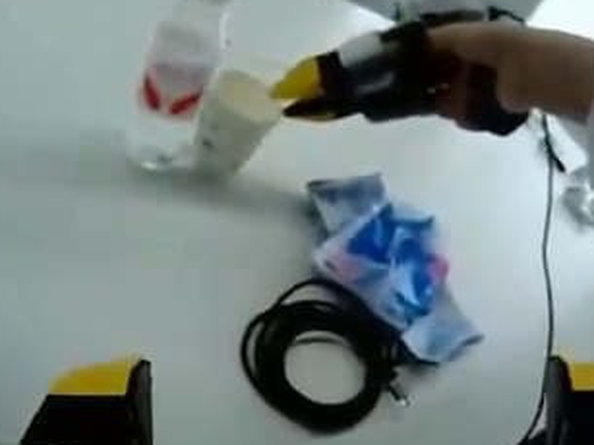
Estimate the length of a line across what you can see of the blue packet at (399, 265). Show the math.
True span ~ 22.7 cm
Endpoints: (311, 184), (478, 337)
Span in pixels = sqrt((478 - 311)**2 + (337 - 184)**2) = 226 px
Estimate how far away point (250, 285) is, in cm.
30.7
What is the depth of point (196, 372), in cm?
23.5
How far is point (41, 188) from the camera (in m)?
0.255
